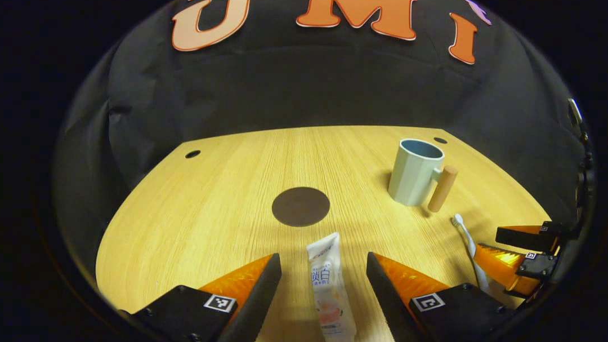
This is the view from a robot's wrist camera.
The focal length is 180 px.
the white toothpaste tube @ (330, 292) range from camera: 13 centimeters
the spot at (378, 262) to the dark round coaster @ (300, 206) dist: 15 centimeters
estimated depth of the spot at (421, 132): 51 centimeters
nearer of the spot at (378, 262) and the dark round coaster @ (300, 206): the spot at (378, 262)
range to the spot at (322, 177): 31 centimeters
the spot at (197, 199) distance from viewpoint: 27 centimeters
